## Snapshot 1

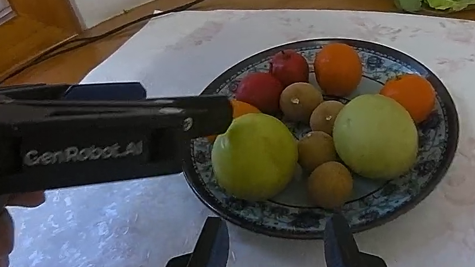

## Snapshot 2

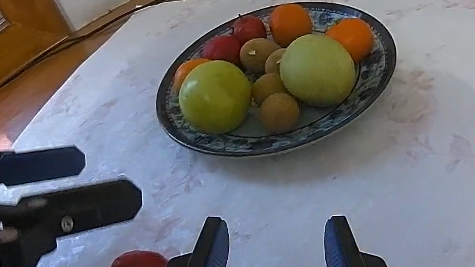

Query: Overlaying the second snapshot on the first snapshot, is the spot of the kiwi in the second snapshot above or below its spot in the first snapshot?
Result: above
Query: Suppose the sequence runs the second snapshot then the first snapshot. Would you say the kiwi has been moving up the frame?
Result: no
